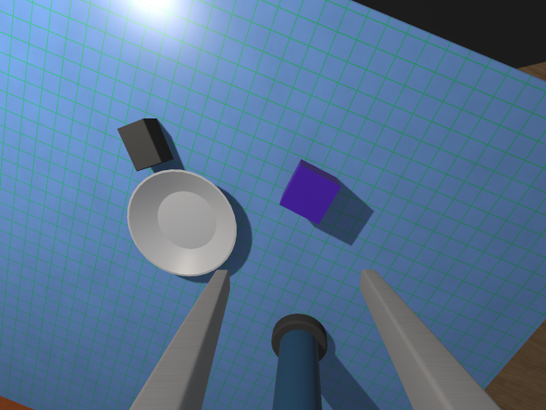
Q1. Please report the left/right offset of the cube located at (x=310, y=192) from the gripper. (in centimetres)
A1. right by 3.2 cm

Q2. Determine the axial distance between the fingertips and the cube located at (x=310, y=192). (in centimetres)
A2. about 19.6 cm

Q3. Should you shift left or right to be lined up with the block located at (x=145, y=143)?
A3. left

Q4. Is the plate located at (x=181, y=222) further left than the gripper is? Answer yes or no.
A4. yes

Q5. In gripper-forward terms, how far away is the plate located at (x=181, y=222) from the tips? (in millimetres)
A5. about 266 mm

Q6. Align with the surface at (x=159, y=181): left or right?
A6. left

